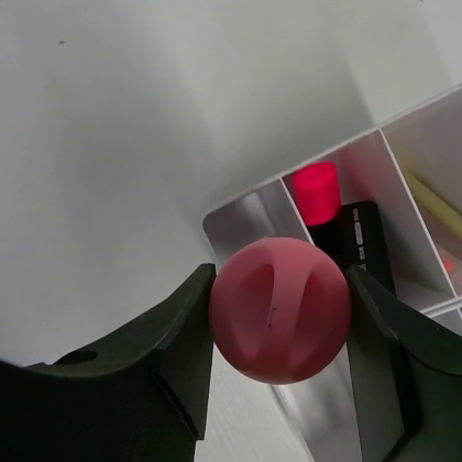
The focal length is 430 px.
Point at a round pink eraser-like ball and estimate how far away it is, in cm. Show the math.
Pixel: (279, 309)
Edges: (280, 237), (280, 384)
Size in pixels = 384 - 237 = 147 px
True size ≈ 4.2 cm
Distance = focal length × true size / size in pixels = 430 × 4.2 / 147 = 12.3 cm
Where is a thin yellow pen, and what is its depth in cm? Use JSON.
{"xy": [447, 212], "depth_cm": 25.6}
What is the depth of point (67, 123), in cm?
28.3
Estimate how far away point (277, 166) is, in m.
0.310
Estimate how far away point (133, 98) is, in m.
0.291
